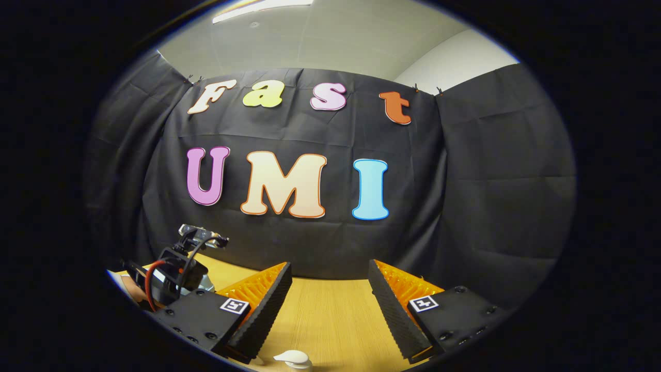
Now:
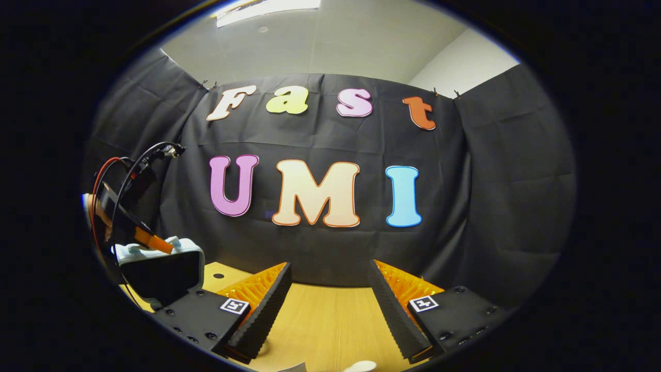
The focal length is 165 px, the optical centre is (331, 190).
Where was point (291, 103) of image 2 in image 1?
[266, 96]
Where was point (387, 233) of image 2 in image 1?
[353, 226]
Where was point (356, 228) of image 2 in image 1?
[321, 219]
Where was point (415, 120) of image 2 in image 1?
[389, 115]
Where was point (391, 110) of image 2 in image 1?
[365, 104]
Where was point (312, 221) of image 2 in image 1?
[278, 211]
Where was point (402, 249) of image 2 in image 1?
[368, 242]
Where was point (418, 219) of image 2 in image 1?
[385, 213]
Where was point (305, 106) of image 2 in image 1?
[280, 100]
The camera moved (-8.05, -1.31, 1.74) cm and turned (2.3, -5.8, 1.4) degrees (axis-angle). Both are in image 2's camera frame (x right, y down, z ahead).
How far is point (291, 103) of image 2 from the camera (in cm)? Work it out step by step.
Same point in image 1: (266, 96)
Lens distortion: too large to triangulate
Estimated depth ~ 82.2 cm
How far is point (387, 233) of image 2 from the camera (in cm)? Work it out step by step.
Same point in image 1: (353, 226)
Lens distortion: too large to triangulate
Estimated depth ~ 70.8 cm
